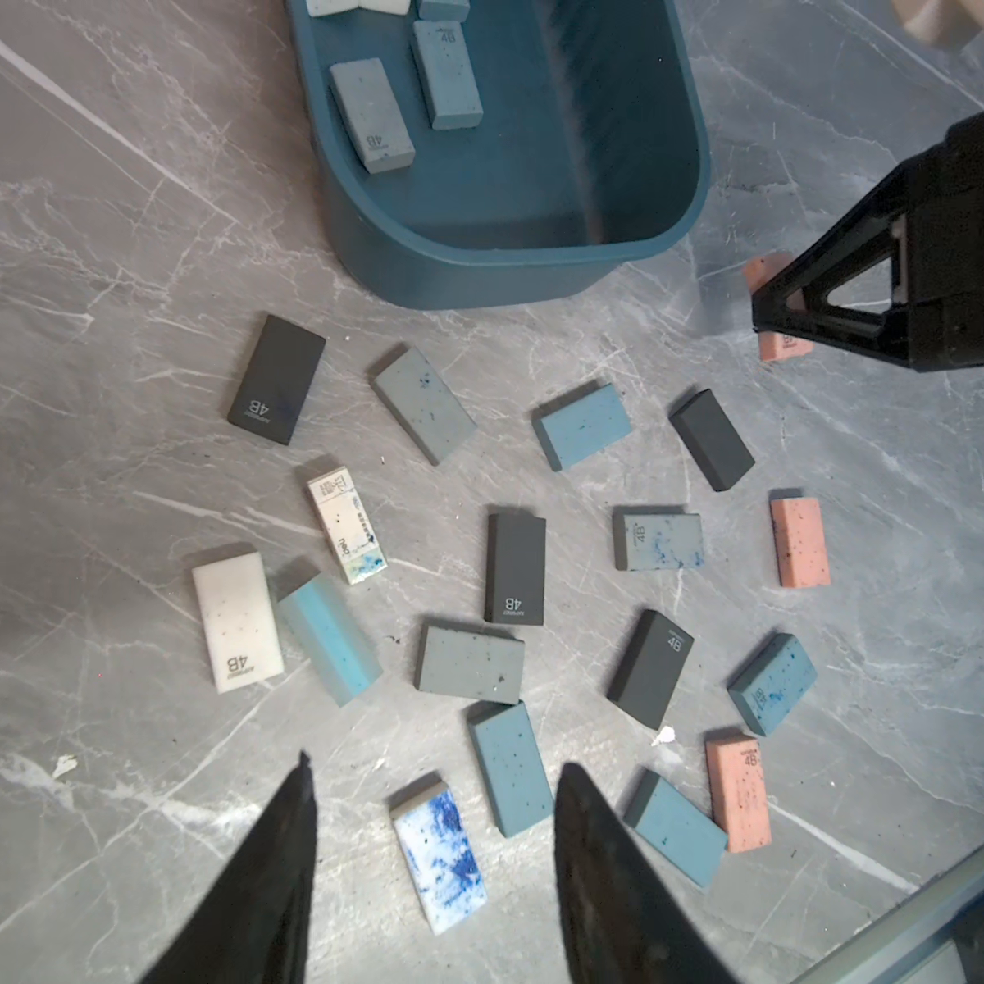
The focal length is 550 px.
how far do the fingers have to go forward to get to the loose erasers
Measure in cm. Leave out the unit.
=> 13.7
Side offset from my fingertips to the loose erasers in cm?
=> right 3.2
